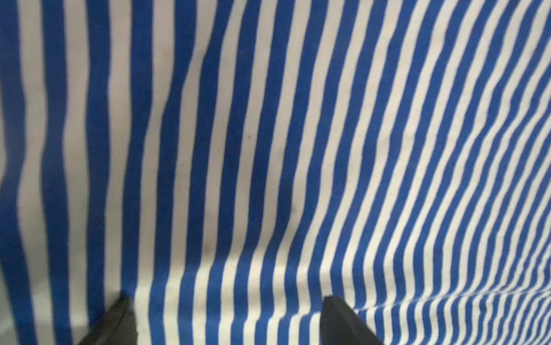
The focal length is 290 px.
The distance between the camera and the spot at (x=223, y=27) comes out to 73 mm.
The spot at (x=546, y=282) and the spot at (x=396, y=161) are 140 mm apart.
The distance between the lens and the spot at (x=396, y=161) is 113 mm.
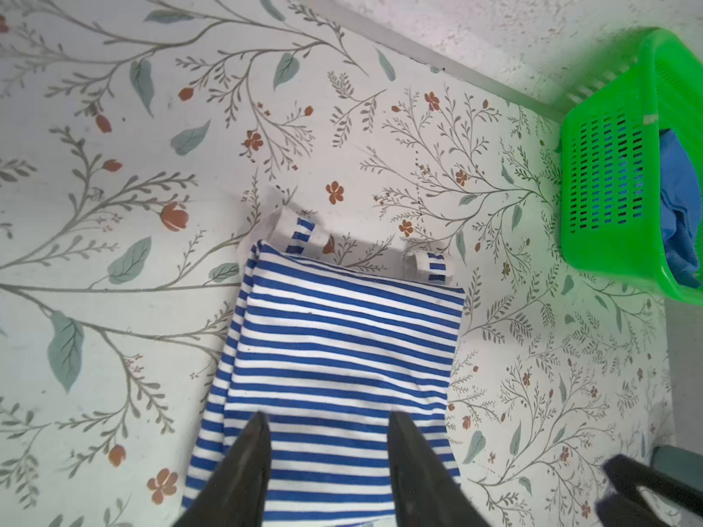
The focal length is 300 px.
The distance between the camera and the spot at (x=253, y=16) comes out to 213 mm.
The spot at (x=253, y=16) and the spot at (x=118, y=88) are 108 mm apart.
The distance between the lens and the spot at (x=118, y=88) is 169 mm.
